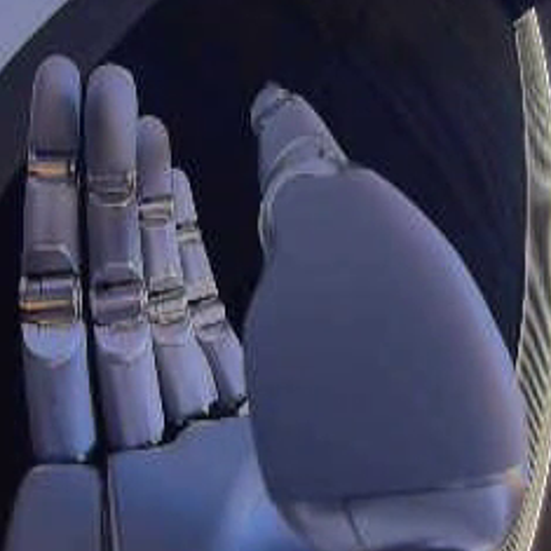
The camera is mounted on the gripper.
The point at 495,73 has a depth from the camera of 5.3 feet.
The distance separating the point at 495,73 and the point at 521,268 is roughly 3.4 feet.
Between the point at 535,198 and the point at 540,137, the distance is 1.4 feet.
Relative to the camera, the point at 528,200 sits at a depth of 5.8 feet.
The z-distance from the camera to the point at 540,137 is 5.8 feet.
